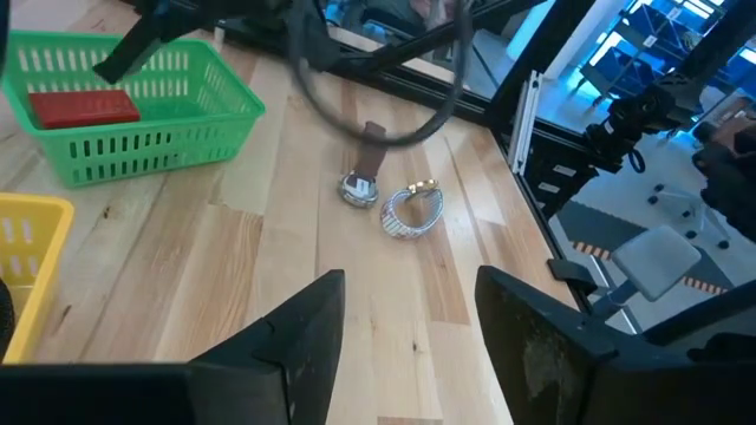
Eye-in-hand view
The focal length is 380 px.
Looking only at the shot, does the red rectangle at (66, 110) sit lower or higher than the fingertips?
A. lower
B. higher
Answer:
B
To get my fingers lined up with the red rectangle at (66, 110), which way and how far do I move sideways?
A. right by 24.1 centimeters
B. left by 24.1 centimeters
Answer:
B
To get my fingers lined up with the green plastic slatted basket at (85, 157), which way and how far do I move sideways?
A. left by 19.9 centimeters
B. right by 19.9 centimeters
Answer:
A
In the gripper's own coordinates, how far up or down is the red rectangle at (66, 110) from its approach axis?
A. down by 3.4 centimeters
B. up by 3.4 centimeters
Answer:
B
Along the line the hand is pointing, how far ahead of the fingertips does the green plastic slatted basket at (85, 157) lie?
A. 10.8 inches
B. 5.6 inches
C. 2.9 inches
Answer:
B
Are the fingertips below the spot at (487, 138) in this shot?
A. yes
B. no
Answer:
A
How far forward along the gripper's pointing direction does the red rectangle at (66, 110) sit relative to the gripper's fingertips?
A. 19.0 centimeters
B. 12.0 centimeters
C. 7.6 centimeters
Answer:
A
